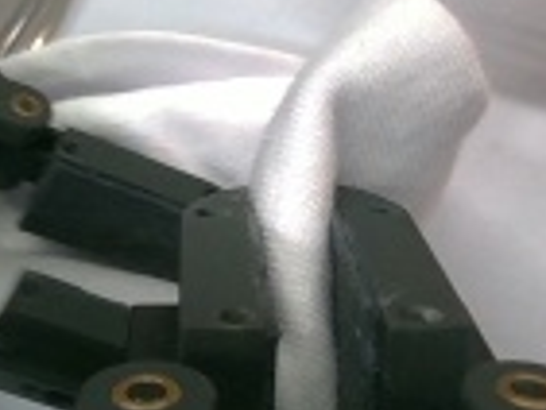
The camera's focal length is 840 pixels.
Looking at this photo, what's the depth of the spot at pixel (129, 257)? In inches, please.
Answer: 6.5 in
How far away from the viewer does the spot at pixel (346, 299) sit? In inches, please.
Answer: 3.6 in
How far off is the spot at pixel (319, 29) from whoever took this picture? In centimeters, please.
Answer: 19.6 cm
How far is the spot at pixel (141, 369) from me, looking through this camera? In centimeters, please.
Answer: 7.2 cm
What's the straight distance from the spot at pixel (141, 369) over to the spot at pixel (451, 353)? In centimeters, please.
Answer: 2.8 cm
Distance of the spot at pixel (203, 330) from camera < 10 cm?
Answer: yes
